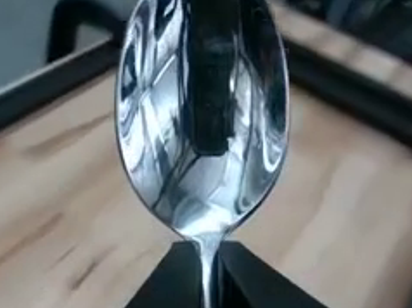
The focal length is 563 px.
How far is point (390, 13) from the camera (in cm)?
274.5
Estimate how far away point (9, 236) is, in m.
0.398
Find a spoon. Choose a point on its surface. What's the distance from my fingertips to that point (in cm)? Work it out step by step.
Where the fingertips would meet: at (208, 270), depth: about 11.0 cm
Spoon: at (201, 97), depth: about 10.7 cm
Forward = object depth - fingertip depth = 10.7 - 11.0 = -0.3 cm
Right of the fingertips: about -0.2 cm
Down from the fingertips: about -3.3 cm
Distance = sqrt(forward^2 + right^2 + down^2) = sqrt((-0.3)^2 + (-0.2)^2 + (-3.3)^2) = 3.3 cm
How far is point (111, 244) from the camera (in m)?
0.411
